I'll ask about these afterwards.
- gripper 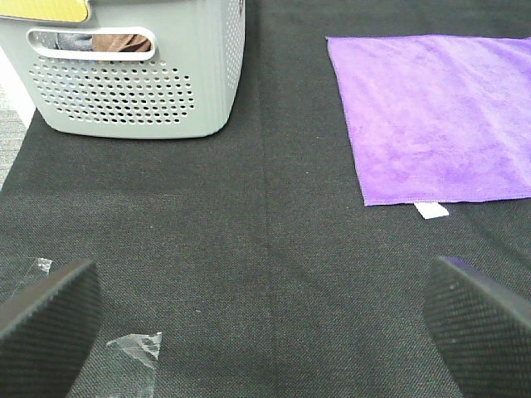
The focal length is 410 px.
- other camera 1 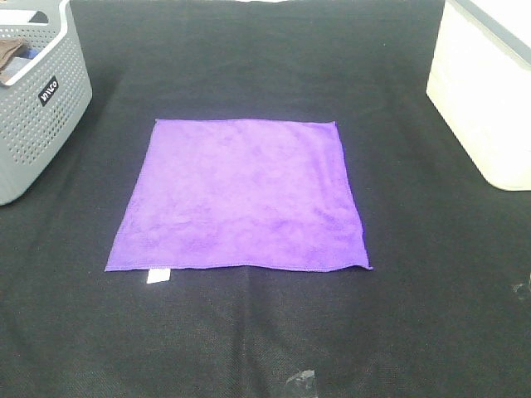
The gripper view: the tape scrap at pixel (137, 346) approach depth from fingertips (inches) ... 7
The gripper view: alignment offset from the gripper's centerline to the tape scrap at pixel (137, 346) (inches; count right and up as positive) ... [-4, -7]
